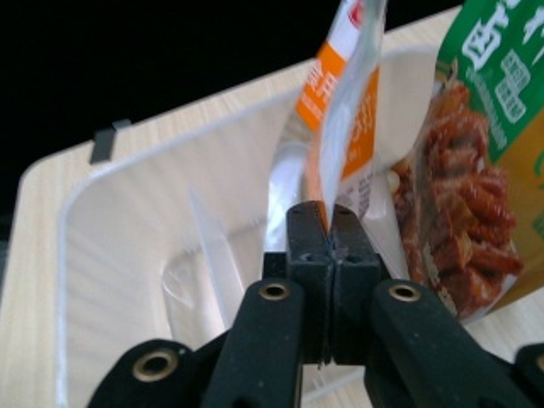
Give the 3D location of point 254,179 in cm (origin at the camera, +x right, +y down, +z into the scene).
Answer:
(-1.2, -1.7, 25.2)

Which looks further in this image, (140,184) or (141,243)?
(141,243)

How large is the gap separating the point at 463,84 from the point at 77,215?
8.42 inches

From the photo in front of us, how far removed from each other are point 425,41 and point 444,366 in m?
0.383

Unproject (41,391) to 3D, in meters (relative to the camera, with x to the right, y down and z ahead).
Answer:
(-0.149, 0.122, 0.241)

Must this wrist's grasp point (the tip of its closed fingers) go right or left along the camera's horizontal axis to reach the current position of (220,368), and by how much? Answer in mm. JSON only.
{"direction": "left", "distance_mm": 19}

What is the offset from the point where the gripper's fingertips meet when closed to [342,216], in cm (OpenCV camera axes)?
(0.8, -0.3, -1.3)

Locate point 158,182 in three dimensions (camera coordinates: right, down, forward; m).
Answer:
(-0.070, -0.013, 0.229)

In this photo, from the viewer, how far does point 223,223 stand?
272 millimetres

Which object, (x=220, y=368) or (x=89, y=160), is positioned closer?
(x=220, y=368)

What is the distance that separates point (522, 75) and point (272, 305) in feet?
0.456

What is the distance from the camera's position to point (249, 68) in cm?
89.7

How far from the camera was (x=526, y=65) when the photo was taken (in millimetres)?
140

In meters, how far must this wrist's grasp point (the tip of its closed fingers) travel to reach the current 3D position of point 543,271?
0.080

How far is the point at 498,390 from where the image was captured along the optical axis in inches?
1.84

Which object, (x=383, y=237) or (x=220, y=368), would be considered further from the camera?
(x=383, y=237)

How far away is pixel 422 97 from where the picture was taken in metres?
0.243

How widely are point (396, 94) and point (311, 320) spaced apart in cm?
20.5

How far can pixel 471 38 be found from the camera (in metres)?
0.181

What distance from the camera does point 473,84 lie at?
17.6cm

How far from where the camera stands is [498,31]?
163 mm

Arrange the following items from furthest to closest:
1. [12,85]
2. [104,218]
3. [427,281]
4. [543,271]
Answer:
[12,85], [104,218], [427,281], [543,271]

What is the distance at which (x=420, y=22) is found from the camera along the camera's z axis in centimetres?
38.0

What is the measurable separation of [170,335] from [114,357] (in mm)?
62

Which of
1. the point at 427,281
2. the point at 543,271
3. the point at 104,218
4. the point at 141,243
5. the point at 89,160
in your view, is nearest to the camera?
the point at 543,271

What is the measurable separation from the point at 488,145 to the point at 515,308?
0.116 metres

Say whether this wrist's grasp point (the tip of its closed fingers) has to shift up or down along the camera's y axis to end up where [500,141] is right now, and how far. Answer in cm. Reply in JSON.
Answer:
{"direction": "up", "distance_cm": 3.1}
